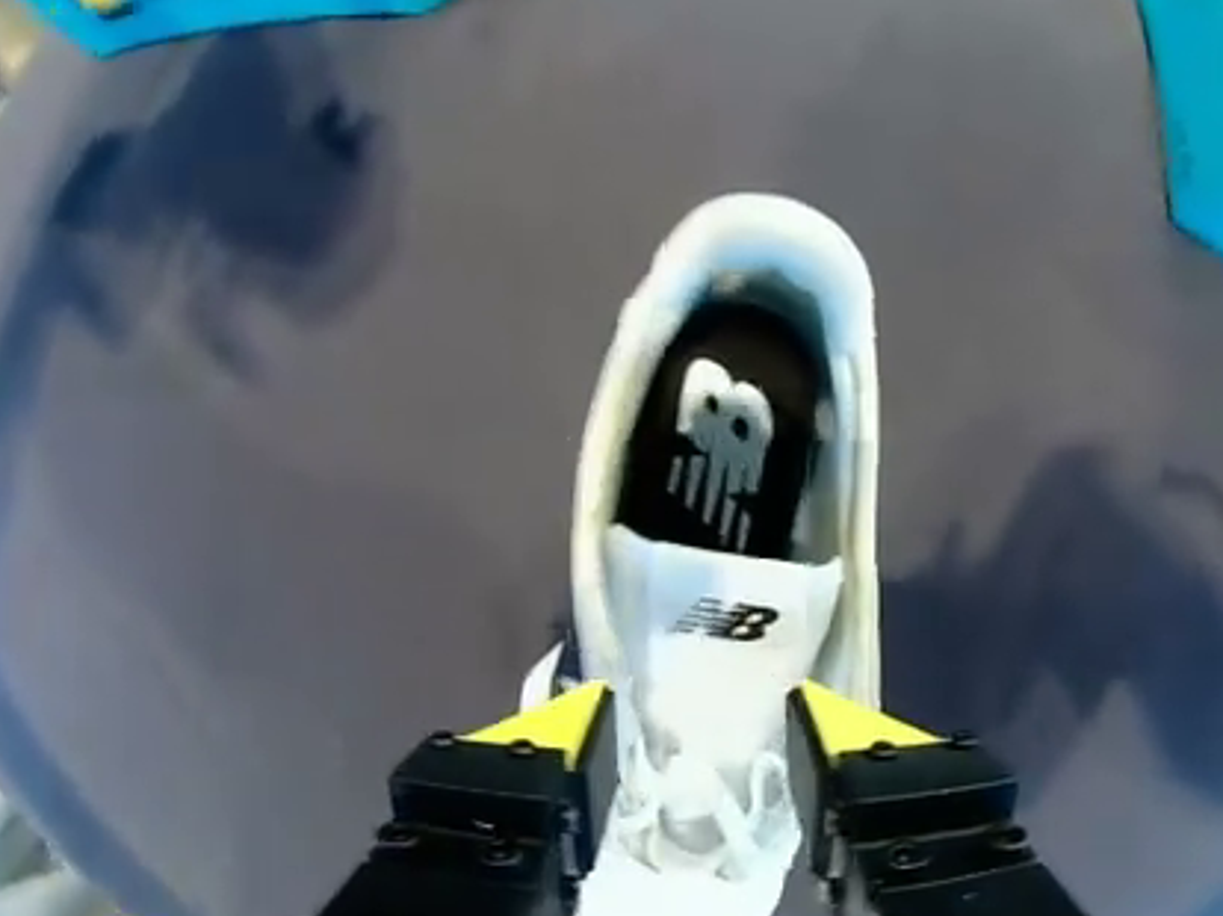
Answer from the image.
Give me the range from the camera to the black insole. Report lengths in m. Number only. 0.198
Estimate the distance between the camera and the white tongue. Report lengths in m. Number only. 0.135
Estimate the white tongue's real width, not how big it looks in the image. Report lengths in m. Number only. 0.044
